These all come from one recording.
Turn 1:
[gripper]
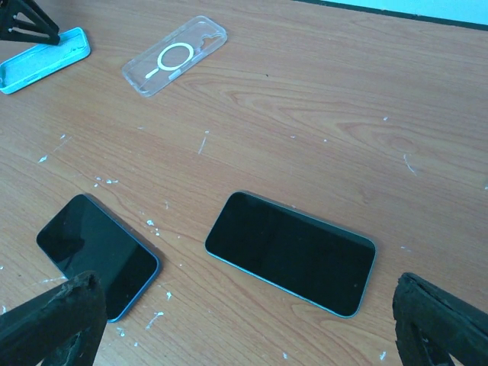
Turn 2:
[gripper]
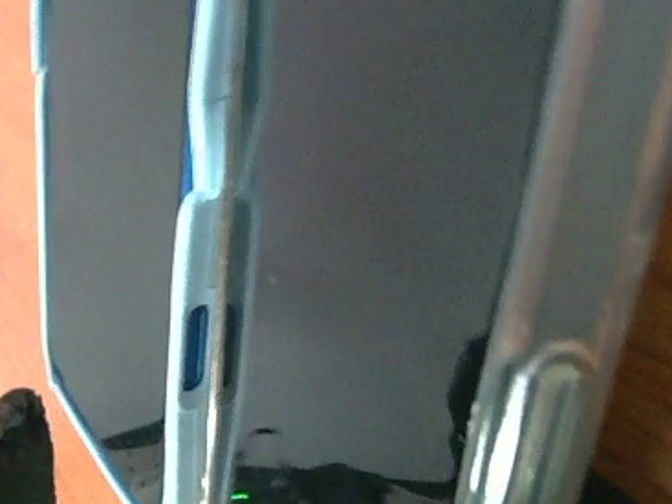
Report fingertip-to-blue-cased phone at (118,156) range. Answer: Roughly 67 mm.
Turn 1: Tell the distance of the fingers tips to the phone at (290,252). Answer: My estimate: 182 mm.
